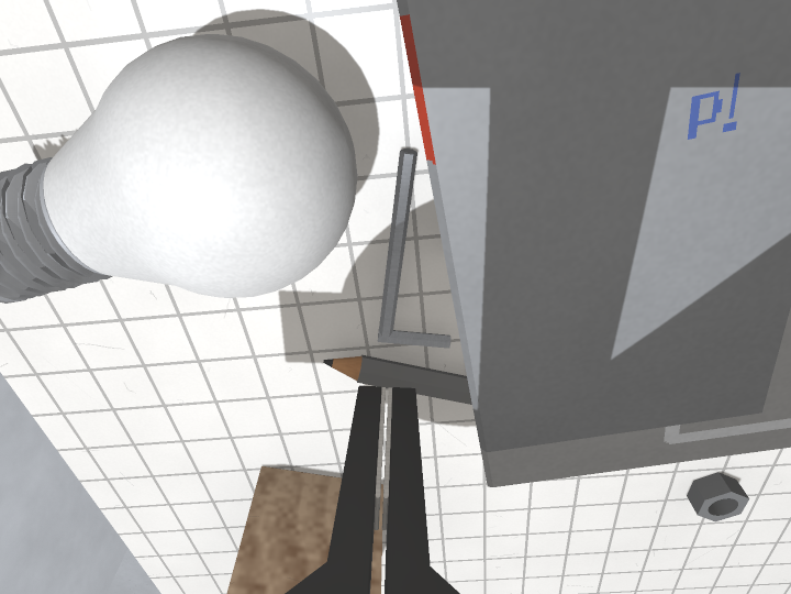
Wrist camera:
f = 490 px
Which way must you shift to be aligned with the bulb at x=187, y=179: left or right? left
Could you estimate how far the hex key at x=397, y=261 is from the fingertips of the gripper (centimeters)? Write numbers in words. four centimetres
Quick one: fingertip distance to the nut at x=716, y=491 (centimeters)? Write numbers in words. thirteen centimetres
